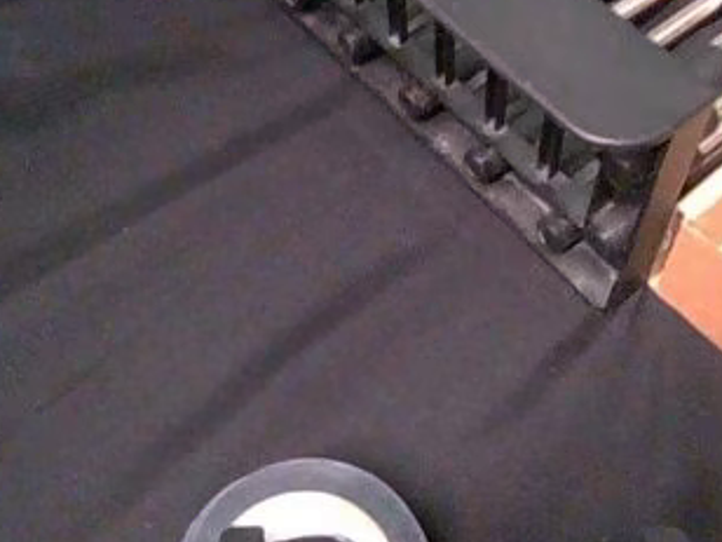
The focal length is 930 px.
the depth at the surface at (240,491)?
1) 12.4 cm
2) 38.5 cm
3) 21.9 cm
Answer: 3
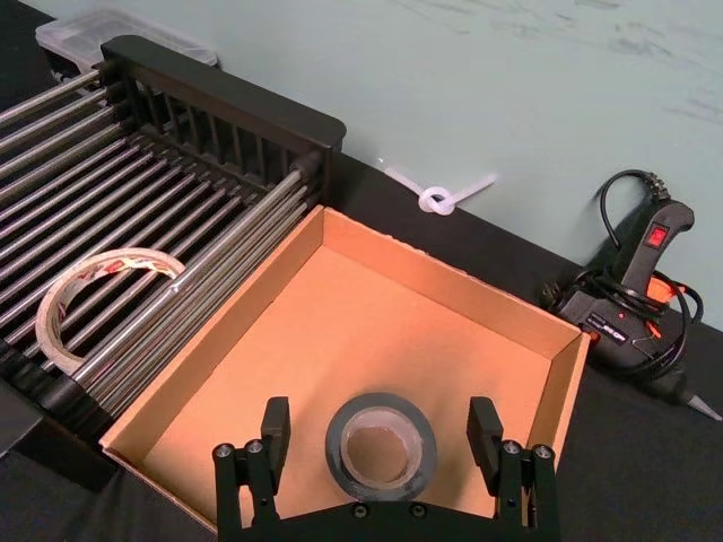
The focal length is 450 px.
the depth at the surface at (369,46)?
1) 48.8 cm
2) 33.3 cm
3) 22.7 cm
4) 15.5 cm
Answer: 2
